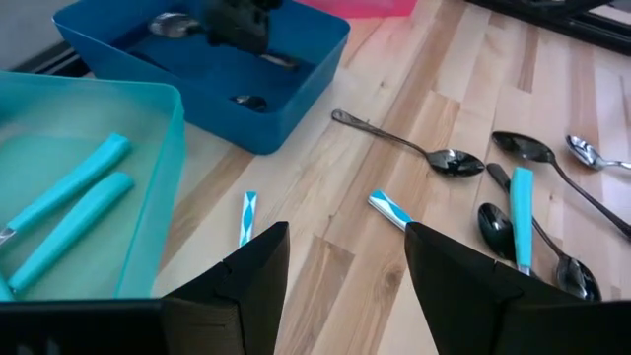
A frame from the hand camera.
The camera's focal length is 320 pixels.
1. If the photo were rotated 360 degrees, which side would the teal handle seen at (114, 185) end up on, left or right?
left
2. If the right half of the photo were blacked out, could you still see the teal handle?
yes
